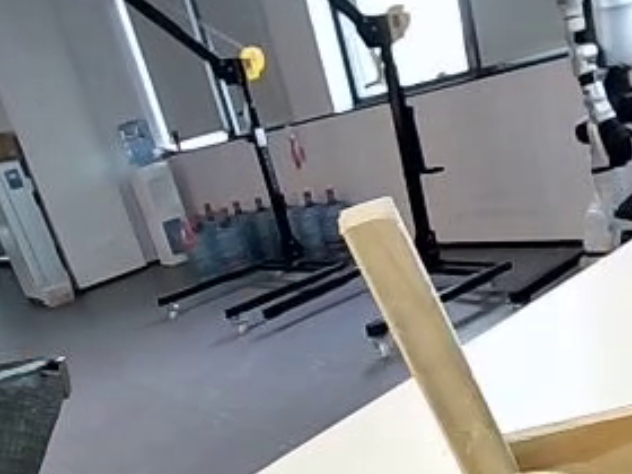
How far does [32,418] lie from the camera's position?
90mm

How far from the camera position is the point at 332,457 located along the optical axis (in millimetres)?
554

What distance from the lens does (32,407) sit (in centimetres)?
9.0

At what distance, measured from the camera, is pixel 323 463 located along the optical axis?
21.48 inches

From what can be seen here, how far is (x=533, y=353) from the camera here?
2.105ft
